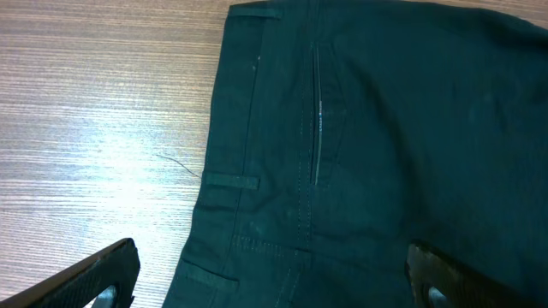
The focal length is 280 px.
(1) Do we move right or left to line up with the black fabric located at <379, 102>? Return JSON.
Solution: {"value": "right"}
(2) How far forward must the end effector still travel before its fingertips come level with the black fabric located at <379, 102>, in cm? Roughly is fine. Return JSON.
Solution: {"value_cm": 19}
